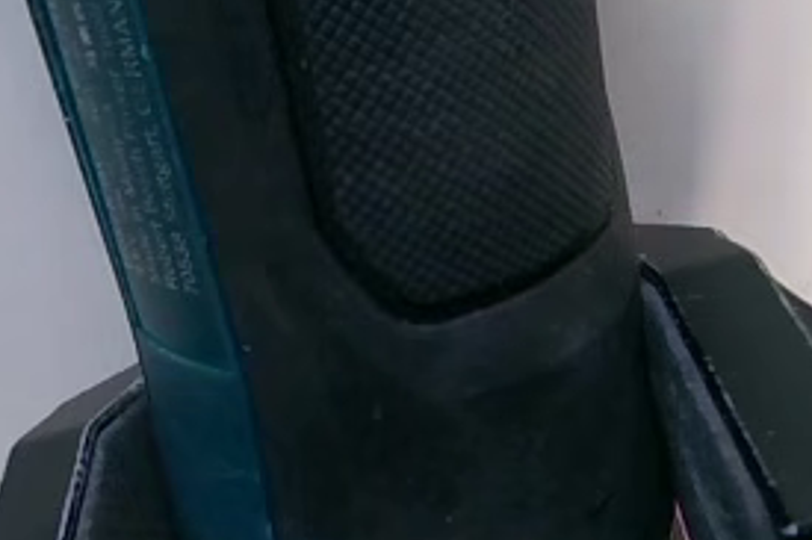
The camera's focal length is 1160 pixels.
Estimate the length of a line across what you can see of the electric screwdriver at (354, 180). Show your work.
Physical size ~ 3.4 cm
Edge pixels: (97, 217), (615, 144)
Apparent size = sqrt((615 - 97)**2 + (217 - 144)**2) = 523 px
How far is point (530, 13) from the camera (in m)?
0.068
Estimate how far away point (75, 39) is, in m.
0.067
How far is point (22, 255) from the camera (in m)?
0.099
